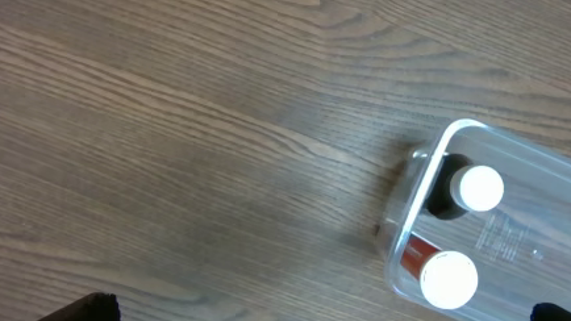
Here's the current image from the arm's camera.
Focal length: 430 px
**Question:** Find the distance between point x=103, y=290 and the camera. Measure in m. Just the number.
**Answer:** 0.378

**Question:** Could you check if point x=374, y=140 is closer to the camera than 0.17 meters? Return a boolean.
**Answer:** False

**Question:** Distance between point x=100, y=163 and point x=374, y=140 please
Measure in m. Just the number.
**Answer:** 0.239

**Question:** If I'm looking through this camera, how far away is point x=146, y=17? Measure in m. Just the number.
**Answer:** 0.382

